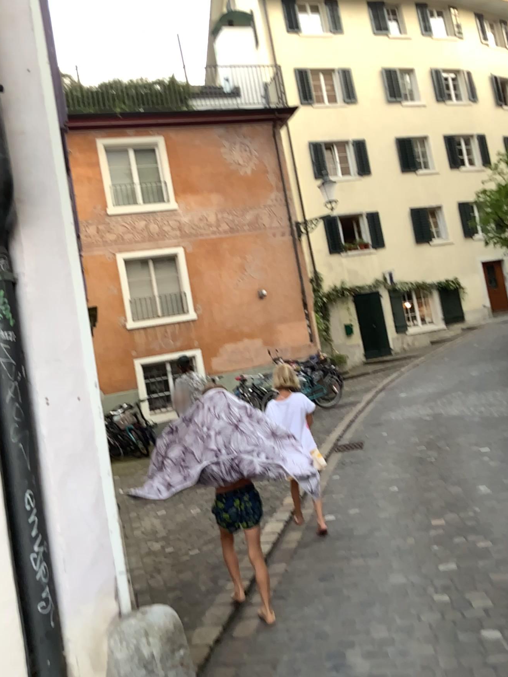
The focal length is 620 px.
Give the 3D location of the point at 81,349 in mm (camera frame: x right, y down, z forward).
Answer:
(-662, 43, 2374)

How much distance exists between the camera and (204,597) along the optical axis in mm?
3676

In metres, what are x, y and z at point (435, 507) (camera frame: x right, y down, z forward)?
(1.35, 1.26, 4.67)

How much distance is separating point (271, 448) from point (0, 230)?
174cm

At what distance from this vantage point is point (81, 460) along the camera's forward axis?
232 cm

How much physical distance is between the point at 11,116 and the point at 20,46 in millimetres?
300

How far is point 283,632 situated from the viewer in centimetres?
316

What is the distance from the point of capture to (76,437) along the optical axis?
232 centimetres

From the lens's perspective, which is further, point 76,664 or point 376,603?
point 376,603

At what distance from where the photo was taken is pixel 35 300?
90.9 inches

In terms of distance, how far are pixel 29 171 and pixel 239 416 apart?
1.67m

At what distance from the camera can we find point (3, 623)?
208 cm

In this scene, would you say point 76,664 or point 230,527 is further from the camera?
point 230,527

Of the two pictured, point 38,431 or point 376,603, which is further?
point 376,603

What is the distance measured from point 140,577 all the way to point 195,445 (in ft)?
4.84

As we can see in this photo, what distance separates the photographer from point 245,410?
11.3 feet

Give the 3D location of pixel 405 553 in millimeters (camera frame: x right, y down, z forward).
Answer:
(948, 1345, 3909)

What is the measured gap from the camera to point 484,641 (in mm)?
2788

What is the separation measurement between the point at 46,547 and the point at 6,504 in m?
0.22

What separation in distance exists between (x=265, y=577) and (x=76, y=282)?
2365mm

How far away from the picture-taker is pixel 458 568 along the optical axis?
3577mm
